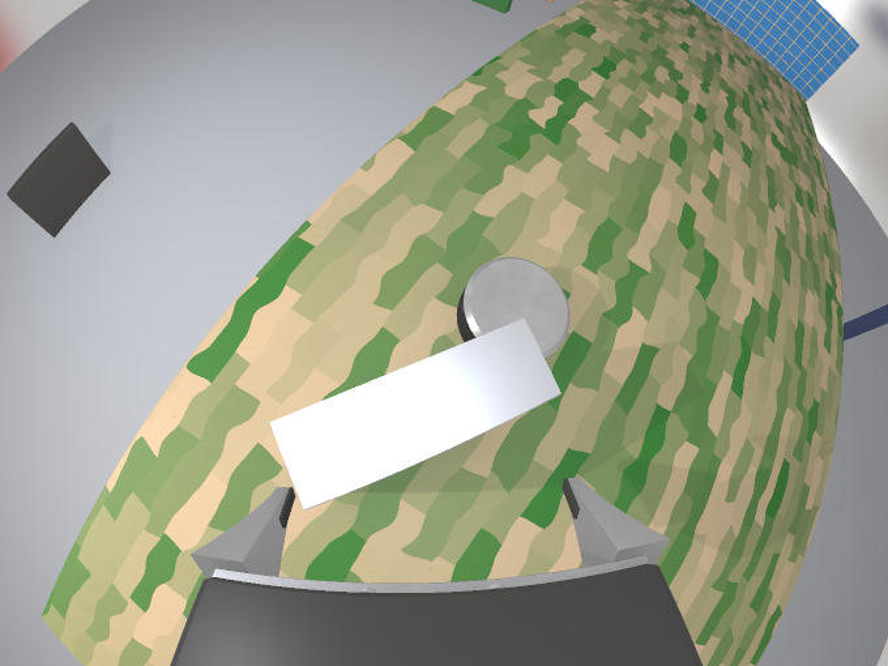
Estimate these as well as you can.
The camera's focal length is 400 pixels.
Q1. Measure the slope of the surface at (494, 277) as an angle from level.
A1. 0°

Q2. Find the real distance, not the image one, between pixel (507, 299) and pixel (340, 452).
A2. 17 centimetres

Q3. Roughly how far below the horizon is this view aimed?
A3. 70°

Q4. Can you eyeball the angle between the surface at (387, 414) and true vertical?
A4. 90°

